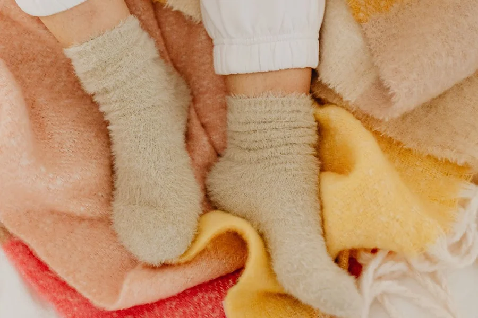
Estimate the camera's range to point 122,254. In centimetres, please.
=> 71cm
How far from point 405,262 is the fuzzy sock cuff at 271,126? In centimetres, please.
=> 19cm
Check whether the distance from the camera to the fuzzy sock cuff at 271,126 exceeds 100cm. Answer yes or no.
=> no
